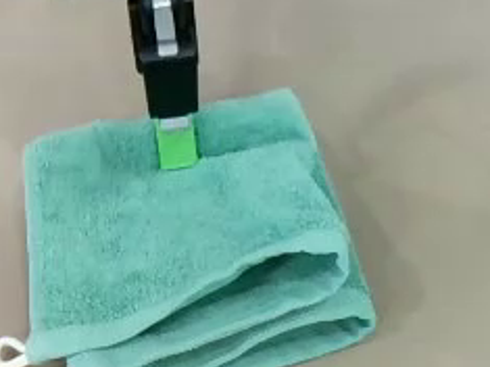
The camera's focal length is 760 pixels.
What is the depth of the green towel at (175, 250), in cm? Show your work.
Physical size: about 17.4 cm
Edges: (29, 287), (340, 209)
Size in the image = sqrt((340 - 29)^2 + (287 - 209)^2) = 321 px
Depth = focal length * physical size / size in the image = 760 * 17.4 / 321 = 41.2 cm
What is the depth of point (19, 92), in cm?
51.7
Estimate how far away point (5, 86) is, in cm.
52.3
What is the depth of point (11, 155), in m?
0.481
